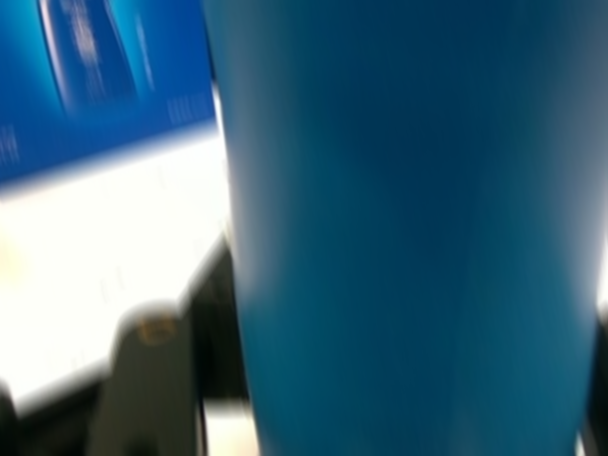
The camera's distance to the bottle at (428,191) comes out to 43 mm.
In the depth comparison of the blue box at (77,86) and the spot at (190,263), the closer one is the spot at (190,263).
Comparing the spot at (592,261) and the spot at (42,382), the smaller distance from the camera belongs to the spot at (592,261).
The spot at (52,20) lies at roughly 332 mm from the camera.
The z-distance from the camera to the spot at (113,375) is 65 mm.
